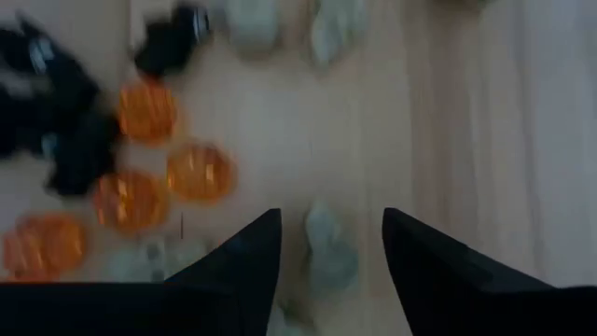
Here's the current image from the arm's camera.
Q: need the TCP aimed at the pale trinket near <326, 253>, camera frame up or down?
A: down
